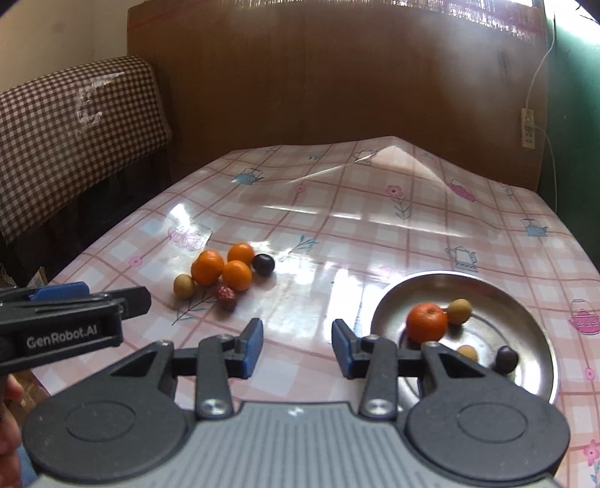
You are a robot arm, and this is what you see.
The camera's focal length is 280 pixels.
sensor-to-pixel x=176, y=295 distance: 26.7 centimeters
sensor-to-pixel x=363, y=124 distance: 84.3 centimeters
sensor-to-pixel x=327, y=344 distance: 22.8 centimeters
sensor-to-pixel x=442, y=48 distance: 61.9 centimeters
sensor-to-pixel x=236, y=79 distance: 84.8 centimeters
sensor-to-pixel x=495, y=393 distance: 5.4 centimeters
